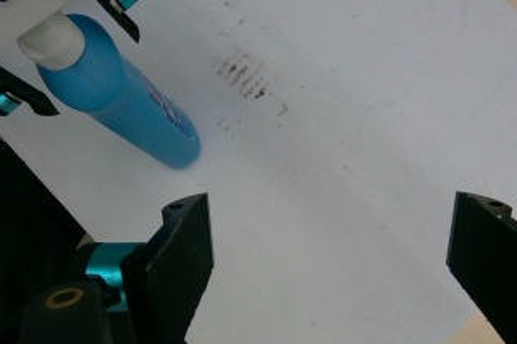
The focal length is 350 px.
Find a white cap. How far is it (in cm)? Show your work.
Location: (52, 44)
Opposite edges: (36, 61), (74, 23)
Span in the image = sqrt((74 - 36)^2 + (61 - 23)^2) = 54 px
Real span ≈ 3.1 cm
Distance = focal length * real span / span in the image = 350 * 3.1 / 54 = 20.1 cm
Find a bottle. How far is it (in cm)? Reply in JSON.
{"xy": [96, 81], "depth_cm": 22.2}
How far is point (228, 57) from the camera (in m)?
0.40
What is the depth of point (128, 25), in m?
0.24
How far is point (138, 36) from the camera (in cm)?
25.2
